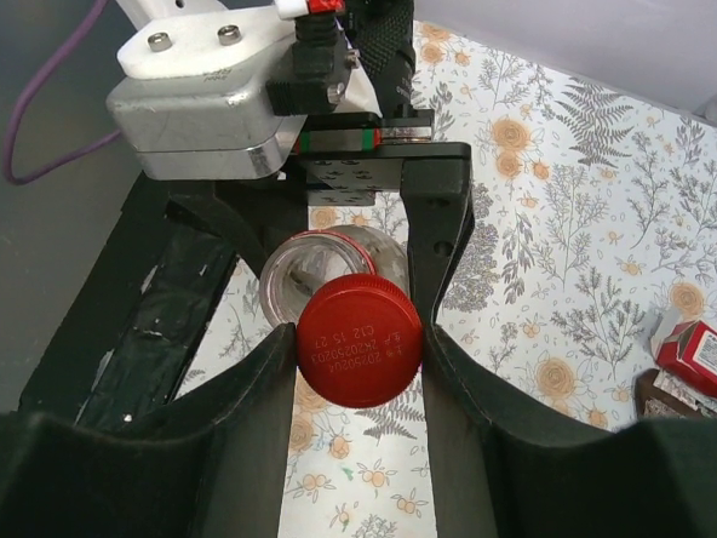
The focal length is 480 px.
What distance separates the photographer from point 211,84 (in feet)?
0.37

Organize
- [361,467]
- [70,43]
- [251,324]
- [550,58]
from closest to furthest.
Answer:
[70,43], [361,467], [251,324], [550,58]

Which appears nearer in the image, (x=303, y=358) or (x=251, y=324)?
(x=303, y=358)

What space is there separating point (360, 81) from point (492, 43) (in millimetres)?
592

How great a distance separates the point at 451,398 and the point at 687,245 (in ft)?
1.83

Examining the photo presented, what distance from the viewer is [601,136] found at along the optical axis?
1.863 feet

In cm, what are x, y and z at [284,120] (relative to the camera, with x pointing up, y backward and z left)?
(3.8, -12.2, 1.9)

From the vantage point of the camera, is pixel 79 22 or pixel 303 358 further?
pixel 79 22

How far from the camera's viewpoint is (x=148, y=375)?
1.432 ft

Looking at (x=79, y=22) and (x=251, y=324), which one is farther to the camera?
(x=79, y=22)

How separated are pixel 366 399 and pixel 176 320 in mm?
356

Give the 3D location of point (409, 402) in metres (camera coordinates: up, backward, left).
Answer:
(-0.126, -0.446, -0.048)

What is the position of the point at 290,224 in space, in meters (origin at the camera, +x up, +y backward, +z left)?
(0.022, -0.234, 0.033)

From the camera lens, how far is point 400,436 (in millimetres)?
435

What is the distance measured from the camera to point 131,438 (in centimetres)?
6.4

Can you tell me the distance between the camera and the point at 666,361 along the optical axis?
0.46 m

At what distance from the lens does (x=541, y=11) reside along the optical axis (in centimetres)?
58.6

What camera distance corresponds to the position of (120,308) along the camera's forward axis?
1.481ft

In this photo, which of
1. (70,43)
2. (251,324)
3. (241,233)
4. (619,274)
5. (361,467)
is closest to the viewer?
(241,233)

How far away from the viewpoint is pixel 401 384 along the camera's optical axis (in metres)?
0.14

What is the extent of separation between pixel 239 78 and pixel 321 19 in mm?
23

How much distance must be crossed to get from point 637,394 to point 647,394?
0.01 m

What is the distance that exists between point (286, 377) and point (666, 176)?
23.44 inches
